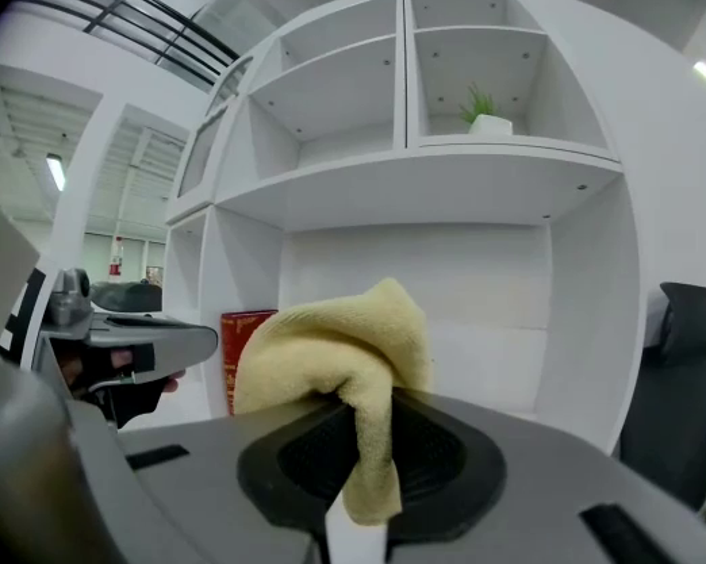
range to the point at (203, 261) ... 383 millimeters
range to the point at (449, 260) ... 429 millimeters
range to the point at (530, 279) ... 344 millimeters
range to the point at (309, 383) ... 92 millimeters
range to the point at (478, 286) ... 398 millimeters
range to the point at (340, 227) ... 555 millimeters
